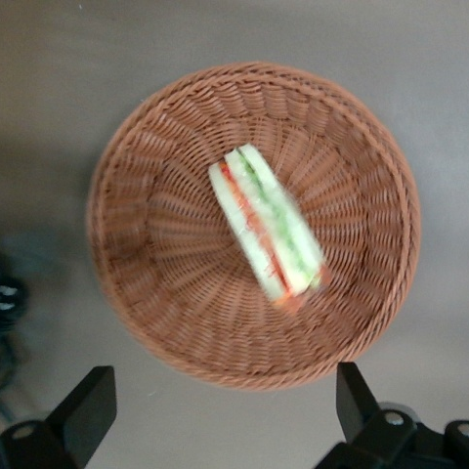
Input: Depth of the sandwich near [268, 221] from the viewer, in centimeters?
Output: Around 28.4 centimeters.
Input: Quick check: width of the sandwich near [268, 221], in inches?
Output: Somewhere near 2.0 inches.
